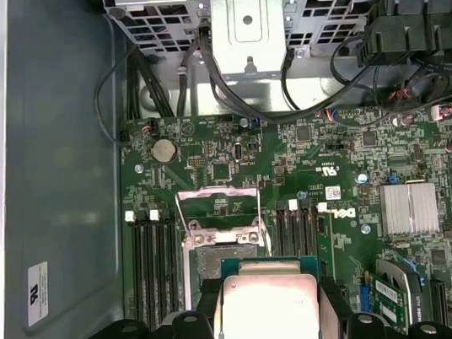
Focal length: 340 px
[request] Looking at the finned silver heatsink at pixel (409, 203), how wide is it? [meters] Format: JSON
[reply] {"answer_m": 0.046}
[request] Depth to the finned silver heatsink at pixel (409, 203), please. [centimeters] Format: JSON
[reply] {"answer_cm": 28.2}
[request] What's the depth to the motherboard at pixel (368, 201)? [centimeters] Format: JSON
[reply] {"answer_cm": 29.0}
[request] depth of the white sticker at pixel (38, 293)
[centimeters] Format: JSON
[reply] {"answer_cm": 17.8}
